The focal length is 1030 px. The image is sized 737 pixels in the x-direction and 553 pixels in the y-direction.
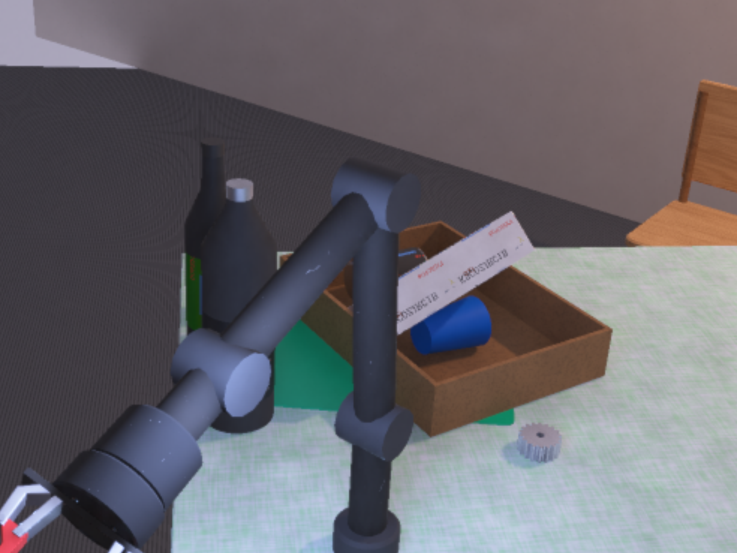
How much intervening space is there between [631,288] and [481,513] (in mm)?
651

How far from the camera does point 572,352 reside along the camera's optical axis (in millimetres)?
1373

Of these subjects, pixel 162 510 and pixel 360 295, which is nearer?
pixel 162 510

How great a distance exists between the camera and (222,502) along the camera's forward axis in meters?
1.16

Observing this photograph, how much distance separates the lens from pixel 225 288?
118.2cm

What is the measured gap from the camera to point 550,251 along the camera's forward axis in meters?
1.80

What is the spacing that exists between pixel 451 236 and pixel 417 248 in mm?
84

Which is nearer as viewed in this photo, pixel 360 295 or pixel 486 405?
pixel 360 295

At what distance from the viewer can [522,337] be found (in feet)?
4.95

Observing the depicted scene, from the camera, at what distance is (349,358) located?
1423 mm

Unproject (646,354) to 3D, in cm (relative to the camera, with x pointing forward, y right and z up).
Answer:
(149.8, 40.7, -11.4)

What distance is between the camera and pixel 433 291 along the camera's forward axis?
1.32 m

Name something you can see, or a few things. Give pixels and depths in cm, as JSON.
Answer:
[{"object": "gear", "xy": [540, 442], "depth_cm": 125.2}, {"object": "box", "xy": [459, 270], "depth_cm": 133.4}, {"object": "cup", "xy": [453, 327], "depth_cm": 141.8}]

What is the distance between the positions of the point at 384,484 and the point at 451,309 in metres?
0.43

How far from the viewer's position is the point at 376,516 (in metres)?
1.06

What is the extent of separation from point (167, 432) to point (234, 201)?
1.477 ft

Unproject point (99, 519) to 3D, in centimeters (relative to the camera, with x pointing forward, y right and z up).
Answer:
(73.6, -18.8, -17.0)

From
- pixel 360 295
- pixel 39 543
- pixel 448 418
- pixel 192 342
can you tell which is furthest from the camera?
pixel 39 543
